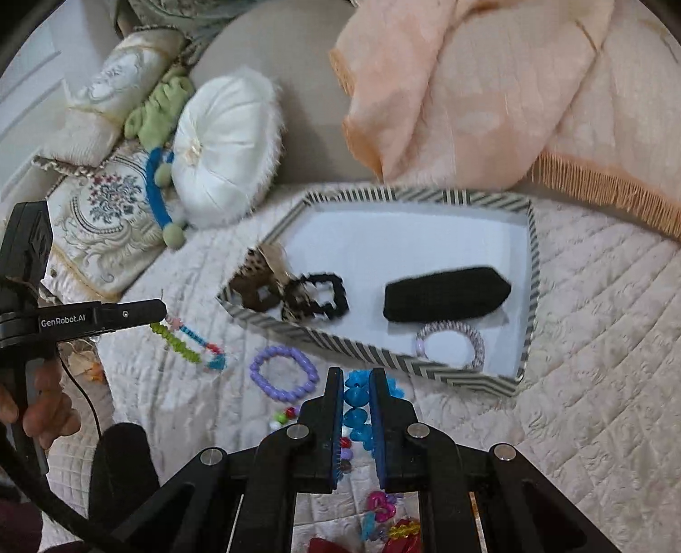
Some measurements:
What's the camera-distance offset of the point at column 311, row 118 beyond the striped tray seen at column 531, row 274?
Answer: 301mm.
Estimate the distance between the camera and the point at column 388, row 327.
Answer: 251mm.
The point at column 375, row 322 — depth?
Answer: 259mm.
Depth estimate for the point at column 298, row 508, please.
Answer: 151mm.
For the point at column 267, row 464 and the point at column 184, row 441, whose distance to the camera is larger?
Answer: The point at column 184, row 441.
